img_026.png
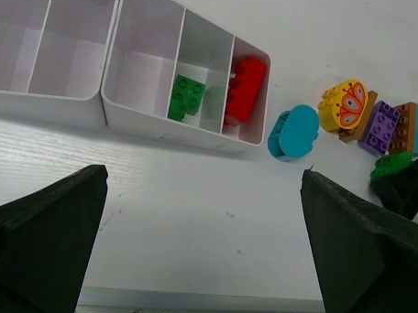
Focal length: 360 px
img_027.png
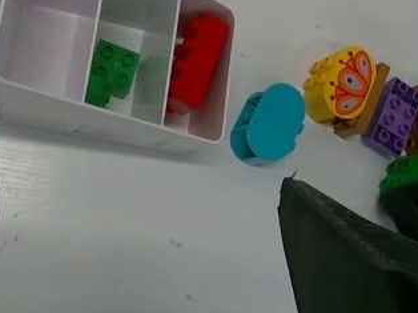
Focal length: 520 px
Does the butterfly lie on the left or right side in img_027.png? right
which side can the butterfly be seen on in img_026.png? right
